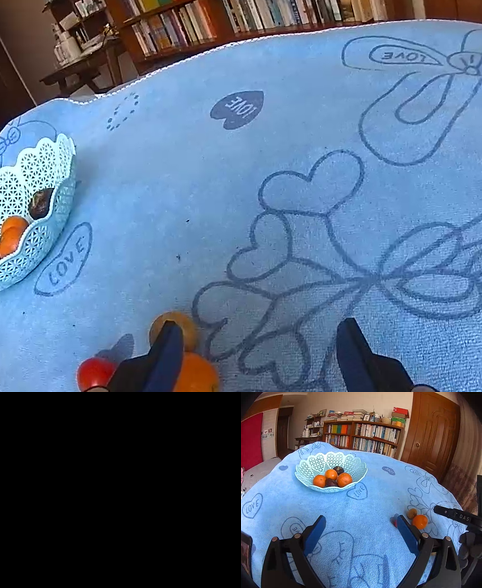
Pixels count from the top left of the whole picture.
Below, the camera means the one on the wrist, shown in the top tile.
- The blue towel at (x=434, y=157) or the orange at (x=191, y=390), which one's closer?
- Looks like the orange.
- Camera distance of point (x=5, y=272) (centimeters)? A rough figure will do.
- 24 centimeters from the camera.
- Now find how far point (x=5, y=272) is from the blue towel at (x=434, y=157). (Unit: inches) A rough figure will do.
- They're about 14 inches apart.
